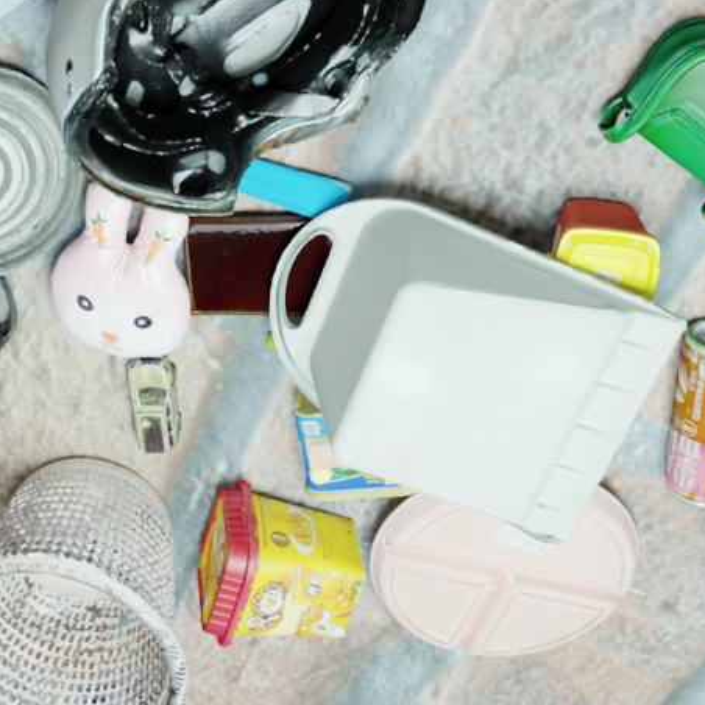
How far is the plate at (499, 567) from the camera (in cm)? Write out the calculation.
Edges: (371, 576), (635, 566)
True size ≈ 22.6 cm
Size in the image = sqrt((635 - 371)^2 + (576 - 566)^2) = 264 px
Focal length ≈ 1430 px
Distance = focal length * true size / size in the image = 1430 * 22.6 / 264 = 122.4 cm
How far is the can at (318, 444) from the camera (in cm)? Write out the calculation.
Edges: (295, 392), (410, 494)
True size ≈ 12.8 cm
Size in the image = sqrt((410 - 295)^2 + (494 - 392)^2) = 154 px
Distance = focal length * true size / size in the image = 1430 * 12.8 / 154 = 118.9 cm
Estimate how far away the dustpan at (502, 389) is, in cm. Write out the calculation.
Edges: (272, 282), (628, 434)
True size ≈ 29.6 cm
Size in the image = sqrt((628 - 272)^2 + (434 - 282)^2) = 387 px
Distance = focal length * true size / size in the image = 1430 * 29.6 / 387 = 109.4 cm
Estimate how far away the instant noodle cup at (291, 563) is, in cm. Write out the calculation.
Edges: (197, 572), (365, 572)
True size ≈ 14.5 cm
Size in the image = 365 - 197 = 168 px
Distance = focal length * true size / size in the image = 1430 * 14.5 / 168 = 123.4 cm
